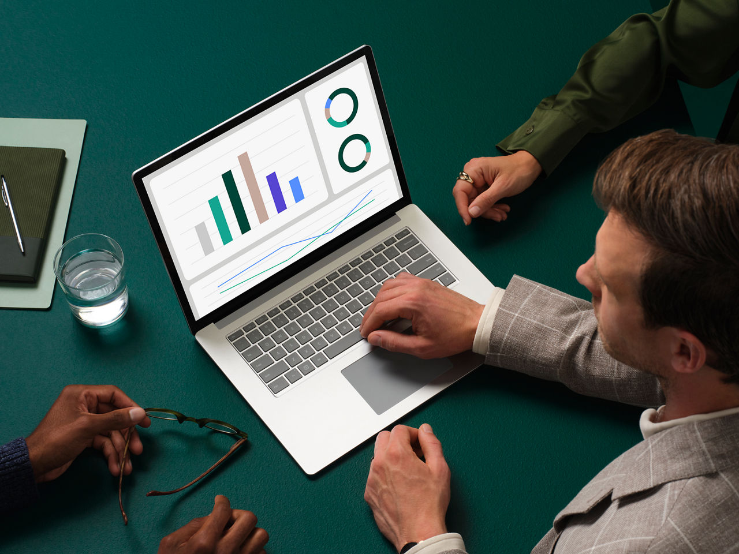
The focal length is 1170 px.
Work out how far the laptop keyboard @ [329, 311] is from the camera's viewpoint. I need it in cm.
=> 136.3cm.
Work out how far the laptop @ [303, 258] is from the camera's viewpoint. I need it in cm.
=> 138.7cm.
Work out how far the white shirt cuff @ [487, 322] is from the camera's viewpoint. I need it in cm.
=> 131.6cm.
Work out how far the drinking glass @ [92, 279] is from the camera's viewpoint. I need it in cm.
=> 138.0cm.
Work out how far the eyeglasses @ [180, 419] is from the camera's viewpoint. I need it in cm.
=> 127.4cm.
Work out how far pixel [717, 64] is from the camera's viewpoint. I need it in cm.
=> 153.9cm.
